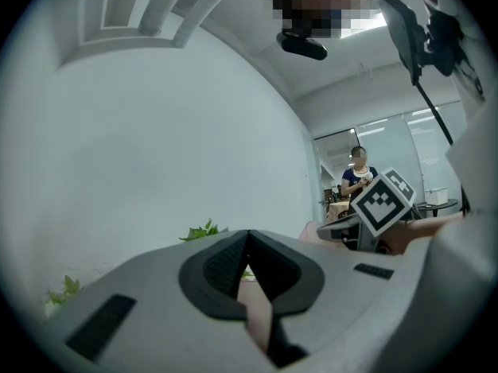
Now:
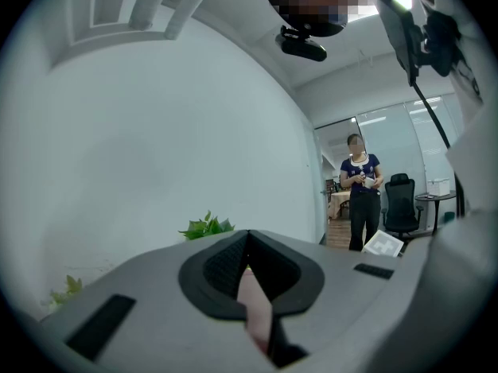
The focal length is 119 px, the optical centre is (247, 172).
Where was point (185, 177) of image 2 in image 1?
[187, 185]
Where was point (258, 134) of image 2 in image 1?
[259, 144]
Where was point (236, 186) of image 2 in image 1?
[236, 195]
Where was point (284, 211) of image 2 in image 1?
[282, 221]
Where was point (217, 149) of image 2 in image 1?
[219, 157]
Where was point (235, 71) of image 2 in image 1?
[238, 81]
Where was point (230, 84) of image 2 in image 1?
[233, 94]
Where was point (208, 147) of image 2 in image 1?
[210, 156]
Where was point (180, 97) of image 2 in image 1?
[186, 105]
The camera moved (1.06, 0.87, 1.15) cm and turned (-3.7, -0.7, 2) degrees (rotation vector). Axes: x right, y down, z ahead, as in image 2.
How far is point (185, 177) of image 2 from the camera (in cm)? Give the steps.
In image 1: (187, 185)
Lens distortion: small
Corrected for the turn = (187, 185) rotated by (3.7, 0.7, -2) degrees = (189, 179)
Disparity in x = 189 - 185 = 4 px, too small to triangulate
Depth by eye: about 42.4 cm
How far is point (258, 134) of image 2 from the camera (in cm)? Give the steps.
In image 1: (259, 144)
Lens distortion: small
Corrected for the turn = (259, 144) rotated by (3.7, 0.7, -2) degrees = (260, 135)
Disparity in x = 260 - 258 = 2 px, too small to triangulate
Depth by eye: about 81.7 cm
